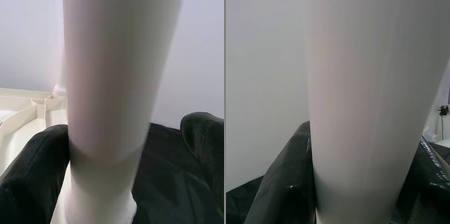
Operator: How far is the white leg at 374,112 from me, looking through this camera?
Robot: 5.9 centimeters
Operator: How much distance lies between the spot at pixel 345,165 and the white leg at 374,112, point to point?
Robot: 1.8 centimeters
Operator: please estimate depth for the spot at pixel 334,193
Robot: 6.1 centimeters
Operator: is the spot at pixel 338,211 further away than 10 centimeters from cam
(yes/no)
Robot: No
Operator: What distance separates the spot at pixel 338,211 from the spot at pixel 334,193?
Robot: 0.7 centimeters
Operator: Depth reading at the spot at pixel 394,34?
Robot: 4.9 centimeters
